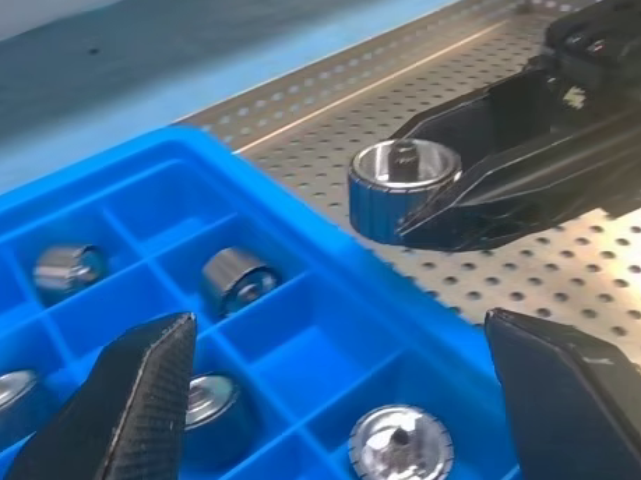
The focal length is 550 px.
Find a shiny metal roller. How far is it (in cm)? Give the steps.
Pixel: (395, 175)
Edges: (354, 226), (428, 141)
Size in pixels = √((428 - 354)² + (226 - 141)²) = 113 px
Real size ≈ 3.6 cm
Depth = focal length × real size / size in pixels = 550 × 3.6 / 113 = 17.5 cm
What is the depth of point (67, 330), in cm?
23.9
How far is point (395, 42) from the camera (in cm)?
43.1
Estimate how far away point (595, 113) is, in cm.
16.0
